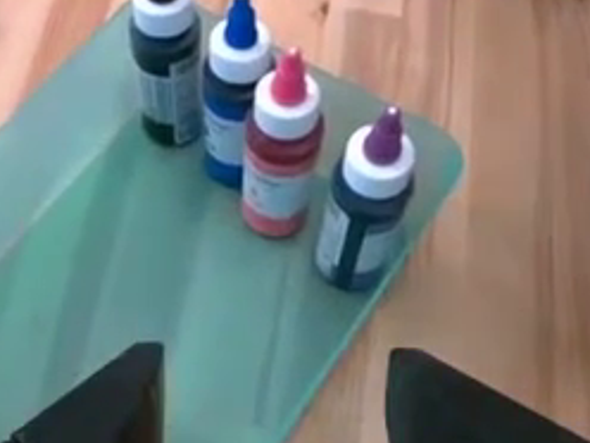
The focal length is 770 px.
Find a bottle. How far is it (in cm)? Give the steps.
Position in the image: (360, 244)
Endpoints: (331, 189), (405, 207)
Size in the image = √((405 − 331)² + (207 − 189)²) = 76 px
Real size ≈ 3.2 cm
Depth = focal length × real size / size in the image = 770 × 3.2 / 76 = 32.4 cm
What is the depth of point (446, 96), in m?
0.452
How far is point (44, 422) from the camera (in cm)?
7.9
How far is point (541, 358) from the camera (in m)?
0.369
